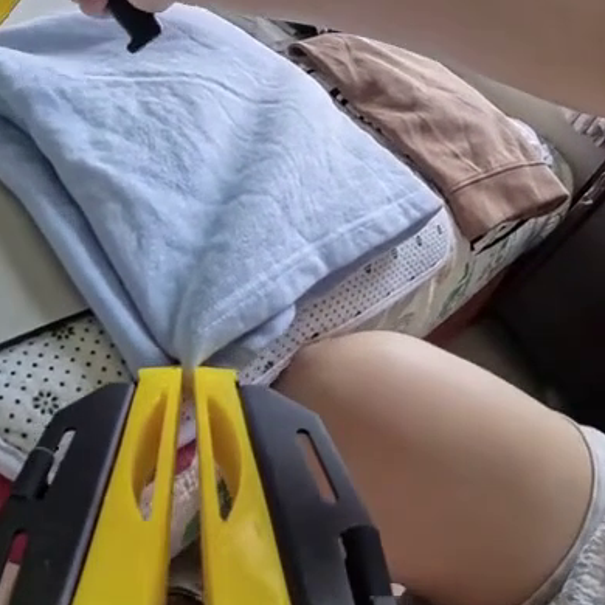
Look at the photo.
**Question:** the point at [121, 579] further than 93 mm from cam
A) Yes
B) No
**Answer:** B

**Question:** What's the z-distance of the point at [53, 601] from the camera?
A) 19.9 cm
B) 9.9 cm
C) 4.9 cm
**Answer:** C

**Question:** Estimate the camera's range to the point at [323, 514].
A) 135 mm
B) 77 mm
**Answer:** B

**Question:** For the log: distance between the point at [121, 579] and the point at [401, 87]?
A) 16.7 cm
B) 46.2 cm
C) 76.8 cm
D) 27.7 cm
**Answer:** C

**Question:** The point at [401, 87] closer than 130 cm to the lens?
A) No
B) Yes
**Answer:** B

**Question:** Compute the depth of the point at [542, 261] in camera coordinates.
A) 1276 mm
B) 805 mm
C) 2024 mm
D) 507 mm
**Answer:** A

